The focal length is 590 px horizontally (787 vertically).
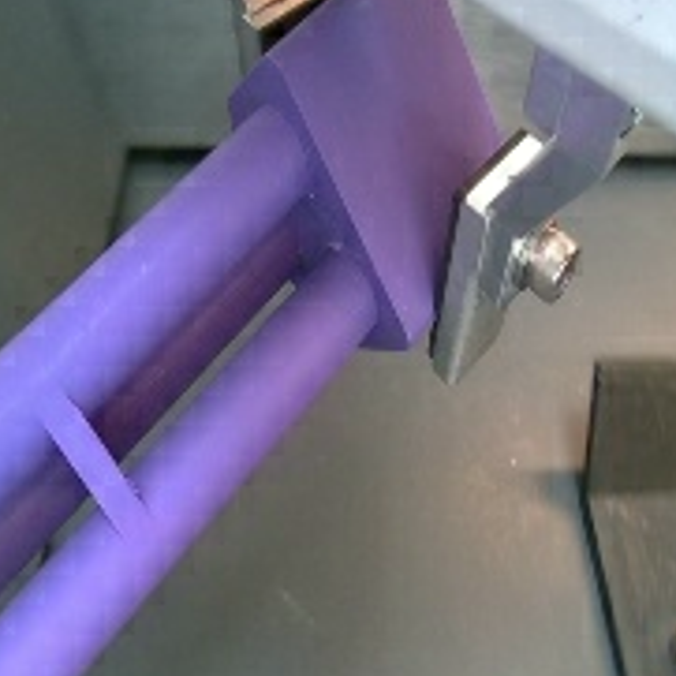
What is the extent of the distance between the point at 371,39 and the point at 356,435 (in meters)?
0.145

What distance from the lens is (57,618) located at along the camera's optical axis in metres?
0.093

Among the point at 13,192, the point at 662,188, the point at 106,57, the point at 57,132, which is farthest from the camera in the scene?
the point at 662,188

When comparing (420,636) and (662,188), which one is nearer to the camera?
(420,636)

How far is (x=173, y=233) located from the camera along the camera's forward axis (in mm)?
103

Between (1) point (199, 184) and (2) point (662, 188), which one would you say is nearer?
(1) point (199, 184)

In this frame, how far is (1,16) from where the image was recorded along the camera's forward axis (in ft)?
0.849

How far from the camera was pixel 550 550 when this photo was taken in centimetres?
22.3

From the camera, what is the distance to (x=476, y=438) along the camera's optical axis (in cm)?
24.4

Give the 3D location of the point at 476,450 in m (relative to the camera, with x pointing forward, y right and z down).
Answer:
(0.242, 0.057, 0.035)

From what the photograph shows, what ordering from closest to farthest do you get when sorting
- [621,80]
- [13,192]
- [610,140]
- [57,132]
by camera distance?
[621,80], [610,140], [13,192], [57,132]

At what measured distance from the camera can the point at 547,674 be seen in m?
0.202

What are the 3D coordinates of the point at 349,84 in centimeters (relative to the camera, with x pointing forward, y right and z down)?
(11.5, 0.2, -3.7)

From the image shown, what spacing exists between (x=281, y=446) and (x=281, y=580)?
0.139 ft

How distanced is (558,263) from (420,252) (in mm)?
27

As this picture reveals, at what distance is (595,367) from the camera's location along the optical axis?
22.0cm

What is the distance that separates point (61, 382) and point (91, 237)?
0.622ft

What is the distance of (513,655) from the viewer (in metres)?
0.205

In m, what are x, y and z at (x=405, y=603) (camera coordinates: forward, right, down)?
(0.212, 0.025, 0.073)

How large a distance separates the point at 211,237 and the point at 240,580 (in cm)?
13.5

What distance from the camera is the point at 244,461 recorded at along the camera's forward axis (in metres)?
0.105

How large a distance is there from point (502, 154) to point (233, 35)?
8.92 inches

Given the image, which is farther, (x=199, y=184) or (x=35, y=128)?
(x=35, y=128)
